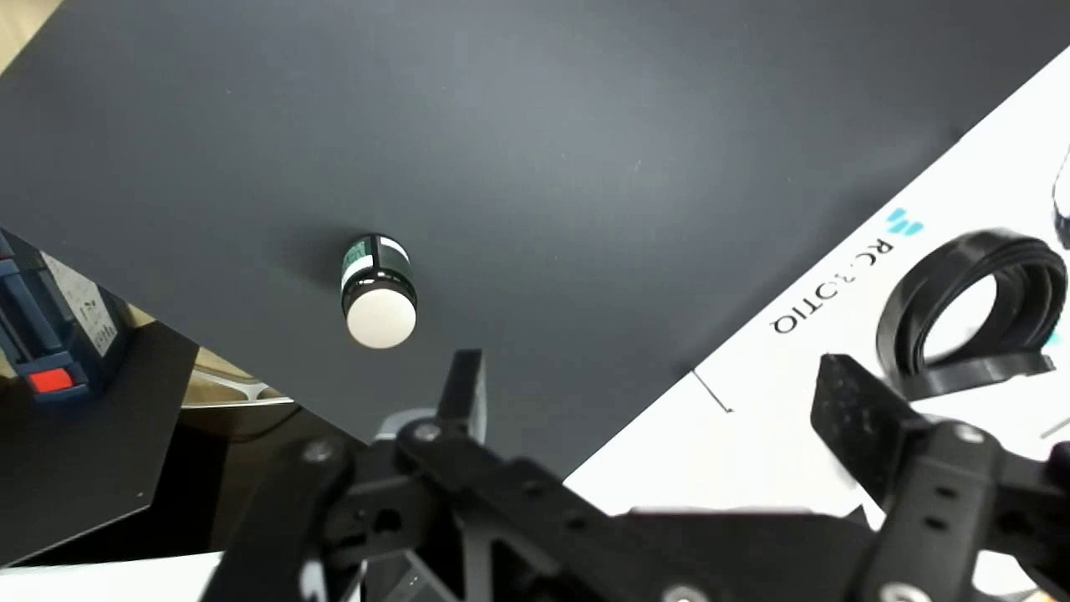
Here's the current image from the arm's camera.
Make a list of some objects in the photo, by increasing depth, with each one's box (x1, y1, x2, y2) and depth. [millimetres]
small pill bottle: [341, 234, 417, 349]; 490 mm
blue plastic case: [0, 230, 132, 401]; 1039 mm

